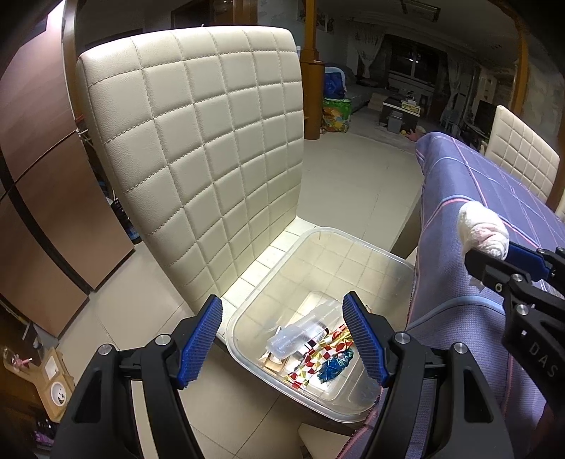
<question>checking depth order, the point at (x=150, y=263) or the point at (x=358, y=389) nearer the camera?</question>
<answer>The point at (x=358, y=389)</answer>
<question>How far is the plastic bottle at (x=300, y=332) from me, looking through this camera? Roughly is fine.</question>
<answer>0.36 metres</answer>
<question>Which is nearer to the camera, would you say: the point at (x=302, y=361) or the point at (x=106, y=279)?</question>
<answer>The point at (x=302, y=361)</answer>
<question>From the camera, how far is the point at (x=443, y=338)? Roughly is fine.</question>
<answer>0.12 metres</answer>
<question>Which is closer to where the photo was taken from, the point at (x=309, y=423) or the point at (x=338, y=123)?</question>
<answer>The point at (x=309, y=423)</answer>
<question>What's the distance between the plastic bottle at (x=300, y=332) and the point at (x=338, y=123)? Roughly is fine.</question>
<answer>2.51 metres</answer>
